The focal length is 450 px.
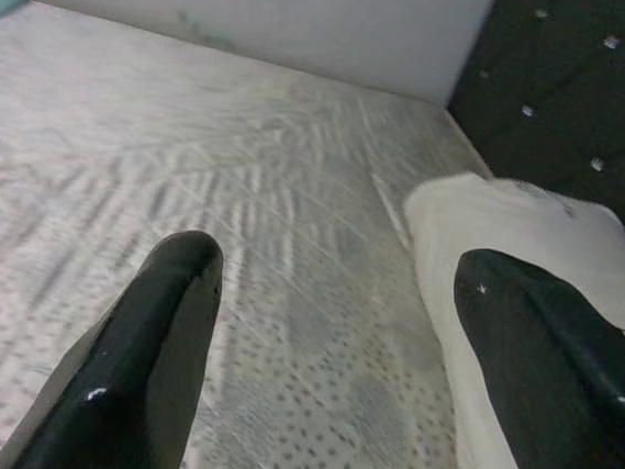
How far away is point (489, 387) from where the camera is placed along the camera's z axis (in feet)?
0.290

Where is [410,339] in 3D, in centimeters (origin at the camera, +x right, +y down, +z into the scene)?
(12.5, 13.4, 56.7)

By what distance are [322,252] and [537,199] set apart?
0.315 meters

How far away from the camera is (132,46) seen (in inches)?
41.82

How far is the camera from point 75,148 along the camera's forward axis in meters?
0.683

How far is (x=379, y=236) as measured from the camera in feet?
2.374

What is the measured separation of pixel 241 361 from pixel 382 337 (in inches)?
7.26

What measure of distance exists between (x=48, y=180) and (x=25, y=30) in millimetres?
587

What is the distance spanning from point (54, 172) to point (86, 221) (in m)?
0.117

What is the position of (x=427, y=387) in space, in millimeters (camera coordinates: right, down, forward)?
(134, 177, 517)

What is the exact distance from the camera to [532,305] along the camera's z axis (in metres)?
0.073

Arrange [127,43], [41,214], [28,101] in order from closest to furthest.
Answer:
[41,214], [28,101], [127,43]

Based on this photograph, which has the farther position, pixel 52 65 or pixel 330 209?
pixel 52 65

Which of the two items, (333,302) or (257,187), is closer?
(333,302)

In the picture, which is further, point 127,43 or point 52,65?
point 127,43

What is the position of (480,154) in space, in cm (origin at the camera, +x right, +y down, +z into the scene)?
(41.0, -19.4, 108.3)

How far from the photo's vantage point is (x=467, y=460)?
1.313 feet

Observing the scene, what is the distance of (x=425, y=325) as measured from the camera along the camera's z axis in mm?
596

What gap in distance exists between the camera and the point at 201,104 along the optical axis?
916mm

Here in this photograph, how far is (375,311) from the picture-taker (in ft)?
1.922

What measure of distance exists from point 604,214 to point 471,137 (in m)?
0.523

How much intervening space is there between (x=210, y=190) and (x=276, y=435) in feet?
1.297

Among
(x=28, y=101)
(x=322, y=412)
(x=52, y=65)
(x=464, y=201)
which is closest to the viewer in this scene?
(x=322, y=412)
